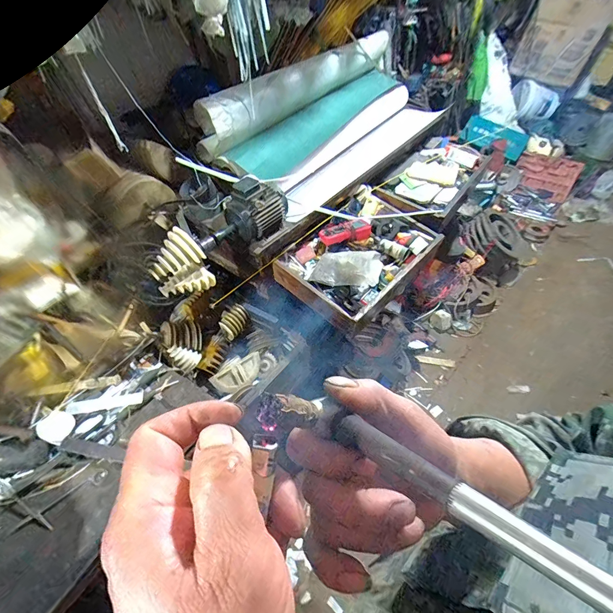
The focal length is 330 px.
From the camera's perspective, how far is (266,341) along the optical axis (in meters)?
1.18

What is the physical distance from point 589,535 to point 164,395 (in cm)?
89.1

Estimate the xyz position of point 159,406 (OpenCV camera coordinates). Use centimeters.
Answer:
(-38.5, 26.1, 86.5)

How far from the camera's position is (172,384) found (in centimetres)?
91.2

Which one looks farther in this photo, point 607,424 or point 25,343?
point 25,343

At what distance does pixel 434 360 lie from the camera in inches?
66.21

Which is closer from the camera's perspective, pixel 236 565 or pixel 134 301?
pixel 236 565

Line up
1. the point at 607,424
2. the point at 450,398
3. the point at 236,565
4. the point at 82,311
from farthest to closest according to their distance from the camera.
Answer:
the point at 450,398
the point at 82,311
the point at 607,424
the point at 236,565

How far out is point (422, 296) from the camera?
1785mm

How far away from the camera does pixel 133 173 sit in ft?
3.59

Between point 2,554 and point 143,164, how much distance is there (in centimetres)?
109.0

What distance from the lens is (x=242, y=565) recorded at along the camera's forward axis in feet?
0.37

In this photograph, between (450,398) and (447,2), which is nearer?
(450,398)

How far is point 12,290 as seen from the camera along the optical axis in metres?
0.86

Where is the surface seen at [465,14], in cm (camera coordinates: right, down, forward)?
(98.0, -179.9, 203.3)

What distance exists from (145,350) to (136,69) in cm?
92.3

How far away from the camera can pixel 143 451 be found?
149 mm

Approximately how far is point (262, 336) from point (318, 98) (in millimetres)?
1006

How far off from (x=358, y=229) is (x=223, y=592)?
3.786 feet

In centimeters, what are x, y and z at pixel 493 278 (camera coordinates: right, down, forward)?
(115.3, -17.0, 203.1)

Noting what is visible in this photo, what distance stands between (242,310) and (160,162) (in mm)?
581

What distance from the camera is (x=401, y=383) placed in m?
1.57

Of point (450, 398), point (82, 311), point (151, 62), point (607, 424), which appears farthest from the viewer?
point (450, 398)
